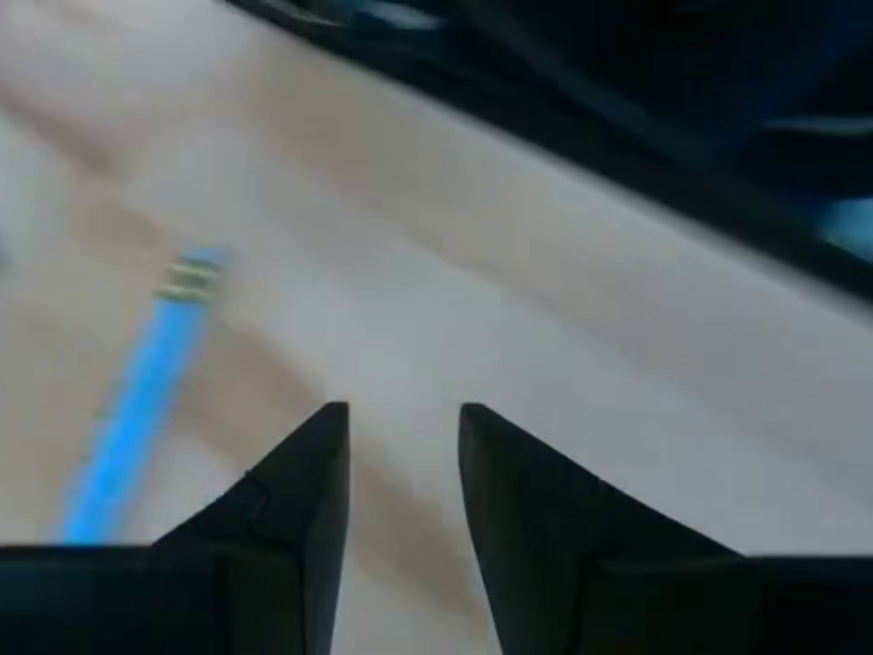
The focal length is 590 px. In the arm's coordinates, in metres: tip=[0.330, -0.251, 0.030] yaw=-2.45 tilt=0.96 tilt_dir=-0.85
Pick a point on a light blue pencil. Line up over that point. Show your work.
Light blue pencil: at (159, 361)
Going straight down, the gripper lands at: (409, 501)
Error right in the picture: about -0.067 m
Error up in the picture: about 0.038 m
Picture right, in the arm's axes = (cos(yaw), sin(yaw)) = (cos(-2.45), sin(-2.45)) = (-0.770, -0.638)
Picture up, in the arm's axes = (-sin(yaw), cos(yaw)) = (0.638, -0.770)
Move = error right * picture right + error up * picture up = -0.067 * (-0.770, -0.638) + 0.038 * (0.638, -0.770) = (0.076, 0.013) m
Goal = tip + move = (0.330, -0.251) + (0.076, 0.013) = (0.406, -0.238) m
Length of the move = sqrt(0.076^2 + 0.013^2) = 0.077 m
Lined up before the move (within 0.02 m)? 0.077 >= 0.02, so no
